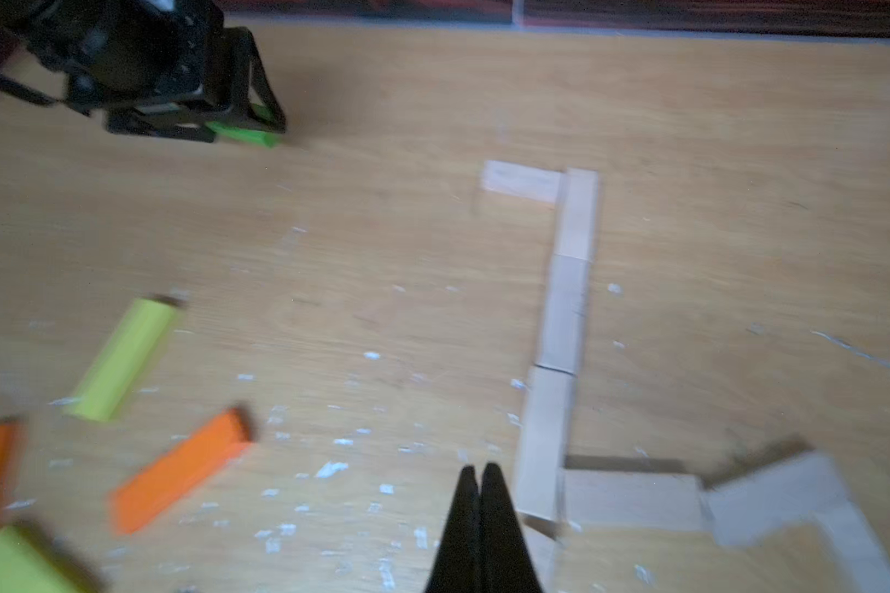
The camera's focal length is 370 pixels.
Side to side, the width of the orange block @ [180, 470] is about 30 mm.
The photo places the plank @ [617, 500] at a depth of 243 mm.
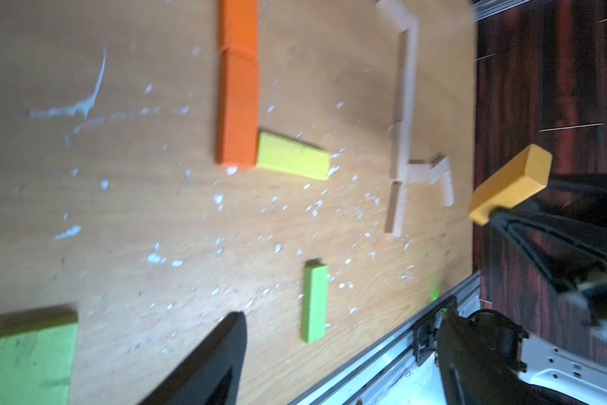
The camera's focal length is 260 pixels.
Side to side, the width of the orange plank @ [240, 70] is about 32 mm.
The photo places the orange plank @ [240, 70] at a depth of 219 mm.
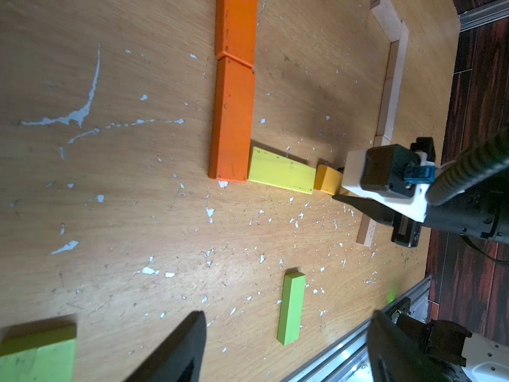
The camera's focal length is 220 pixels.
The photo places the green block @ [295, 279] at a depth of 257 mm.
